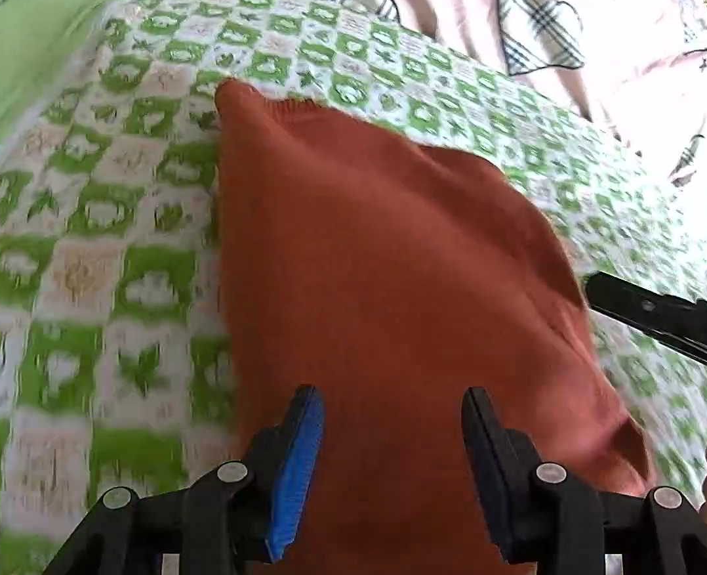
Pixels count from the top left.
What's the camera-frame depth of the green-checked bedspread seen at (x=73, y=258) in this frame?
Estimated at 0.173 metres.

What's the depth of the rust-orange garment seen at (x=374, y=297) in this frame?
Estimated at 0.179 metres.

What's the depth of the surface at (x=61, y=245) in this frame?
Estimated at 0.173 metres.

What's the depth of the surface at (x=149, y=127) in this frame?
Estimated at 0.245 metres.

